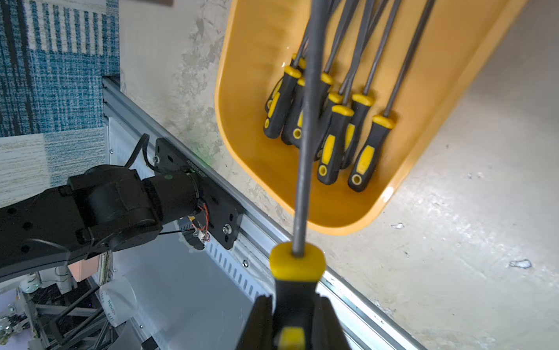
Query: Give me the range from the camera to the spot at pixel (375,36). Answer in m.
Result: It's about 0.196 meters away.
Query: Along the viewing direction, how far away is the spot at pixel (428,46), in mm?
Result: That's 175 millimeters.
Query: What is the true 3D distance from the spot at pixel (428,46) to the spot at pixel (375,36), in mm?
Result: Somewhere around 40 millimeters.
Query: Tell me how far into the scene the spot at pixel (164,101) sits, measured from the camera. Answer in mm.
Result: About 418 millimeters.
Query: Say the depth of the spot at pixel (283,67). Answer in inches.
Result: Its depth is about 9.8 inches.
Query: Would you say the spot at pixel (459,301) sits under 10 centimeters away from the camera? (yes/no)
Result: no
